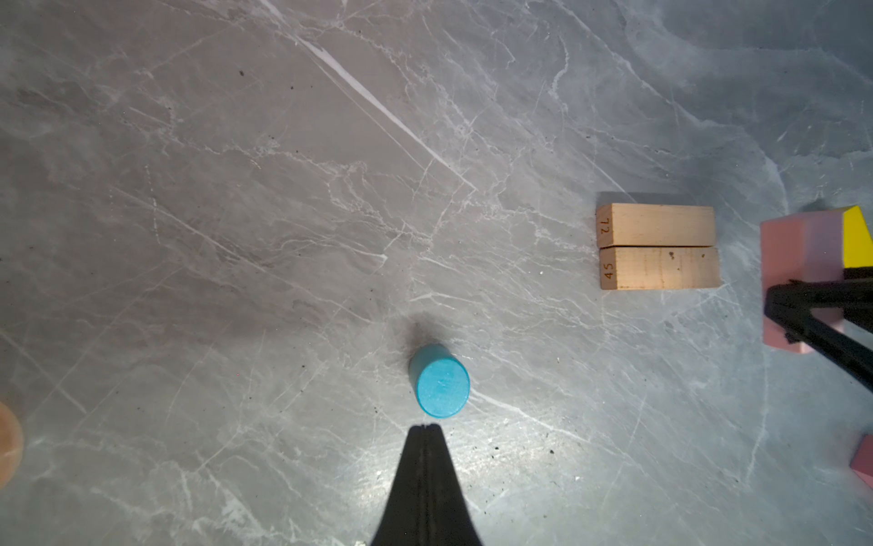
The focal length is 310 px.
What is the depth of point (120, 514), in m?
0.157
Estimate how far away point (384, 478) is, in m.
0.176
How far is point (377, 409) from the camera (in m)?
0.177
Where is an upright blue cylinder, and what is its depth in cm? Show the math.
Location: (441, 382)
Opposite edges: (414, 389), (467, 371)
Apparent size = sqrt((467 - 414)^2 + (389 - 371)^2) = 56 px
Real size ≈ 2.8 cm
Distance = focal length * real size / apparent size = 310 * 2.8 / 56 = 15.5 cm
